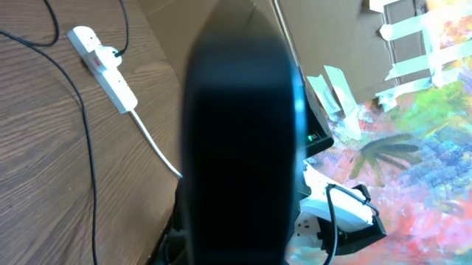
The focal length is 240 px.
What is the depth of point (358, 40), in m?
0.823
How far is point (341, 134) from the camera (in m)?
0.990
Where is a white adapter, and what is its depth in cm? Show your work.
Location: (97, 54)
Edge pixels: (94, 74), (120, 57)
Span in the image = sqrt((120 - 94)^2 + (74 - 57)^2) = 31 px
Real span ≈ 6.8 cm
Distance from the camera = focal length * real span / span in the image = 240 * 6.8 / 31 = 52.6 cm
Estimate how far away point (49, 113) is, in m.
0.419
